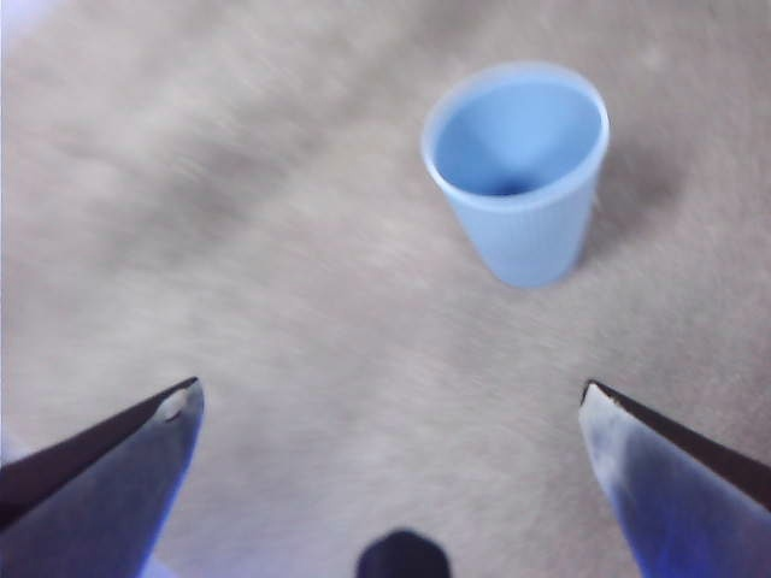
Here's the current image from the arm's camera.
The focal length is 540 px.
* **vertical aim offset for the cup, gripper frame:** up: 0.039m
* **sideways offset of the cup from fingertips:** right: 0.067m
